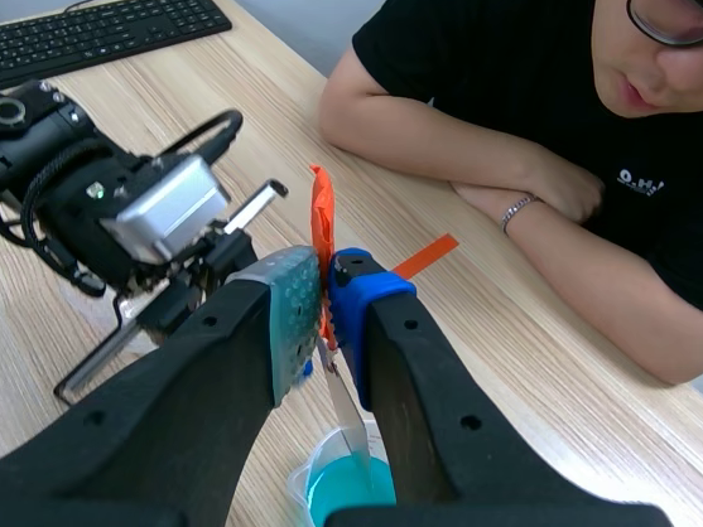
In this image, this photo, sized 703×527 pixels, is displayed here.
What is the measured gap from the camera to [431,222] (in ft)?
1.899

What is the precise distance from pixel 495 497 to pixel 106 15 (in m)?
0.866

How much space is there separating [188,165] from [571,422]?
416 mm

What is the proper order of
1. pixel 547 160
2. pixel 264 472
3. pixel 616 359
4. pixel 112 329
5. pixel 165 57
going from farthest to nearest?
pixel 165 57
pixel 547 160
pixel 616 359
pixel 112 329
pixel 264 472

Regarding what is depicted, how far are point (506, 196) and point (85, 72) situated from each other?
58.0 cm

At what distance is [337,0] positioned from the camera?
0.862 m

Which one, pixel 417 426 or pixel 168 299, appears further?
pixel 168 299

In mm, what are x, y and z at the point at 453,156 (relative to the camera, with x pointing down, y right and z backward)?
(-122, 117, -560)

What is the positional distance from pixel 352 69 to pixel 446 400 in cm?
54.4

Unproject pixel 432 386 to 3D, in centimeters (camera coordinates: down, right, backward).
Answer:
(1.9, 1.2, -7.4)

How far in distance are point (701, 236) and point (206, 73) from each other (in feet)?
2.083

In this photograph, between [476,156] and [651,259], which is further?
[476,156]

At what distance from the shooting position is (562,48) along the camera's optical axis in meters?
0.479

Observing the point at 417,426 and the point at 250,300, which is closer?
the point at 417,426

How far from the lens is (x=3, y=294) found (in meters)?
0.477

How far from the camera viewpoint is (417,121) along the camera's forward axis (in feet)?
1.829

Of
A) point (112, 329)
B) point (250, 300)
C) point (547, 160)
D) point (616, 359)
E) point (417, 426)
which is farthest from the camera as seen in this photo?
point (547, 160)

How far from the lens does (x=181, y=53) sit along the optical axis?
0.719 meters

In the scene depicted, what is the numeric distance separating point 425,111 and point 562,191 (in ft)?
0.588

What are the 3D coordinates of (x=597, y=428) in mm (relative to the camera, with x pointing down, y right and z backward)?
(155, 232, -454)

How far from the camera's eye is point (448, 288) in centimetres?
52.9

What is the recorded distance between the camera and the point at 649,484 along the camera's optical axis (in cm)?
42.9

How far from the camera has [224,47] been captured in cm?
73.8
